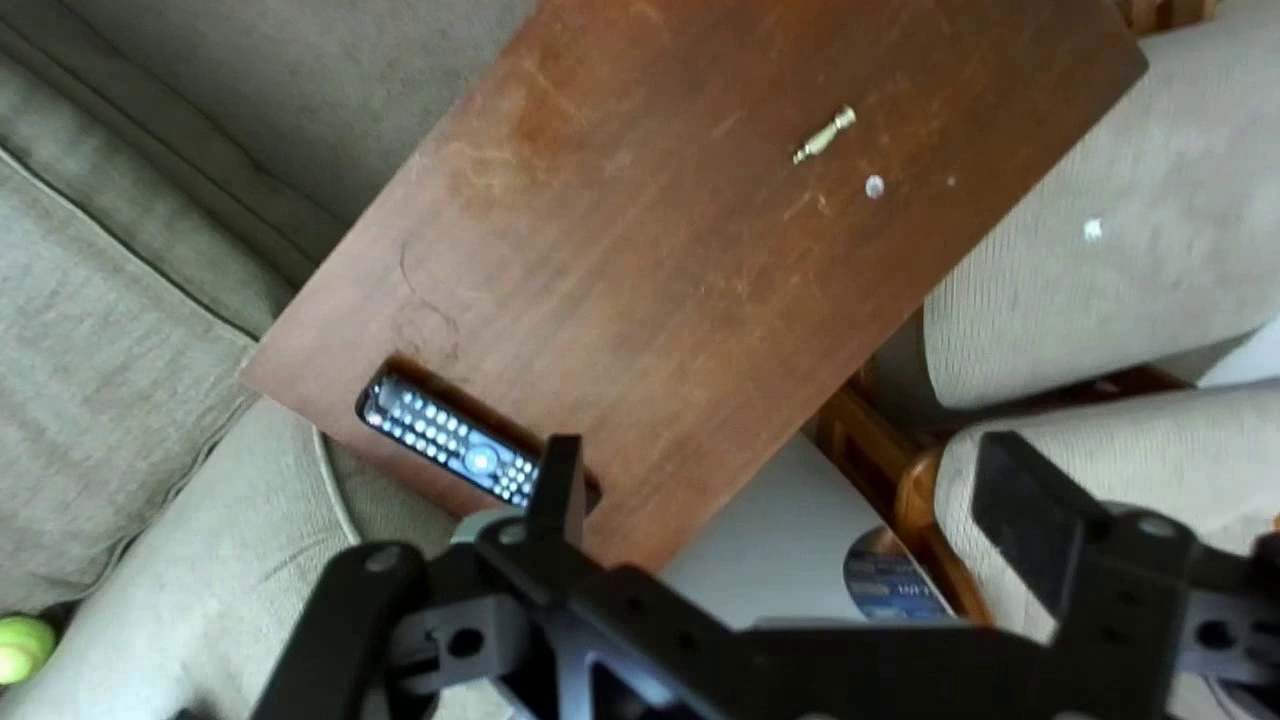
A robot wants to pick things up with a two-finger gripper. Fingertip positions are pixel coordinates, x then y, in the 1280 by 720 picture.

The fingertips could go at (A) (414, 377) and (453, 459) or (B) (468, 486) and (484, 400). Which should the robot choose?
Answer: B

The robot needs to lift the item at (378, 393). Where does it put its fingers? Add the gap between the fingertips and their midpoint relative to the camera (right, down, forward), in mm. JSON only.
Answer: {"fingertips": [[429, 470], [480, 389]], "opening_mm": 81, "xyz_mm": [-154, 53, 589]}

